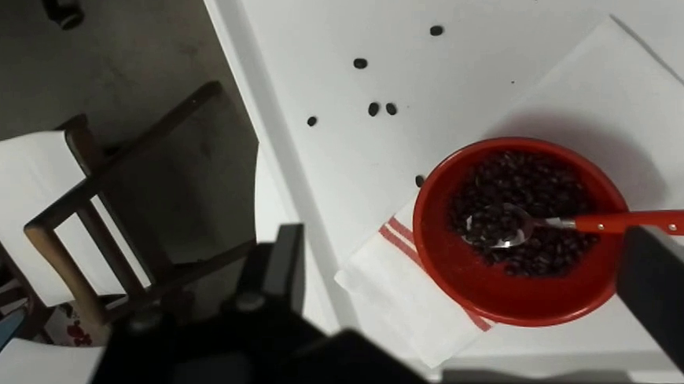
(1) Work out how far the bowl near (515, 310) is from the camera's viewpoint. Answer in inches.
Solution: 18.7 inches
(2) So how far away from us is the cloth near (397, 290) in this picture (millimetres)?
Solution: 563 millimetres
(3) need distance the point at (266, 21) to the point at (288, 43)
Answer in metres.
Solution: 0.029 metres
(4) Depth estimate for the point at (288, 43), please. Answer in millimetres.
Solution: 516 millimetres
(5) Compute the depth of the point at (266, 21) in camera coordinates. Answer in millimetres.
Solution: 518 millimetres
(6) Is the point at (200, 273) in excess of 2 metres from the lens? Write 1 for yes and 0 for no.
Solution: 0
